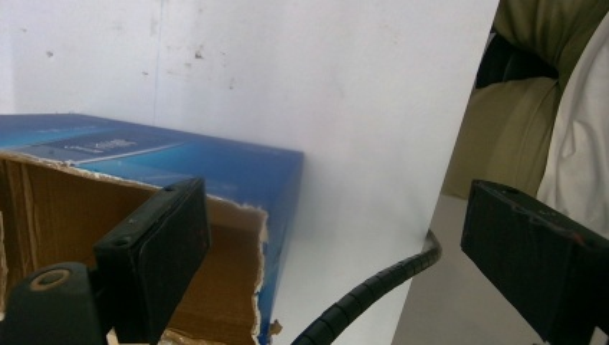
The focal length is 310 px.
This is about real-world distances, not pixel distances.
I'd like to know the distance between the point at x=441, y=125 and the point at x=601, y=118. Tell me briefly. Straight line: 187 mm.
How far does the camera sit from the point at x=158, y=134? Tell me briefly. Roughly 278 mm from the viewpoint.
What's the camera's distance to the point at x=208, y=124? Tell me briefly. The depth is 312 mm.
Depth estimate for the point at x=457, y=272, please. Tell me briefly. The camera is 1040 mm from the point at x=457, y=272.
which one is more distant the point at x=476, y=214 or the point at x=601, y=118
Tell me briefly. My answer is the point at x=601, y=118.
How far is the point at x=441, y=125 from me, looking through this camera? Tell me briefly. 290 mm or so.
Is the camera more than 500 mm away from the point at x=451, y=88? No
